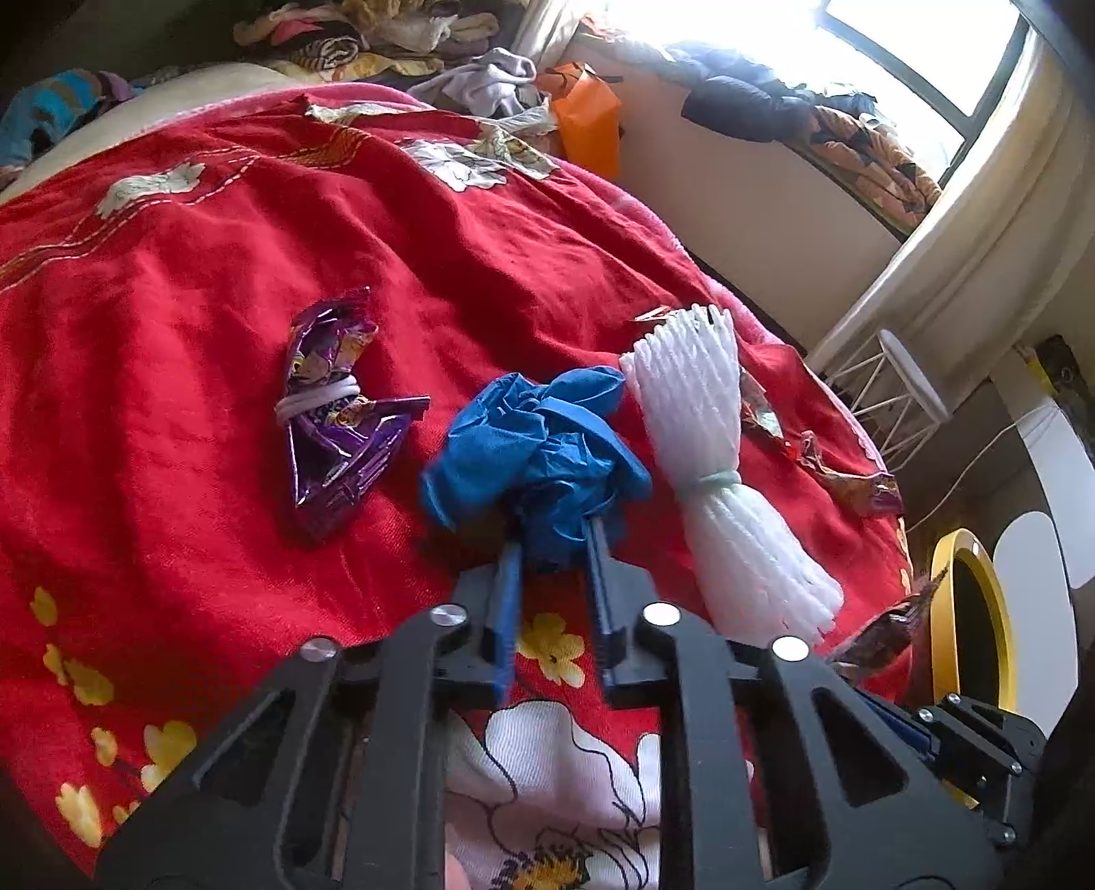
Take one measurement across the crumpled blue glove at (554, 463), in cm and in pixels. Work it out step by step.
Physical size ≈ 5.7 cm
Edges: (462, 410), (622, 502)
Size in pixels = √((622 - 462)² + (502 - 410)²) = 185 px
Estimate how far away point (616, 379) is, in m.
0.154
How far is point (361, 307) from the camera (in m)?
0.116
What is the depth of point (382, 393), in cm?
13.0
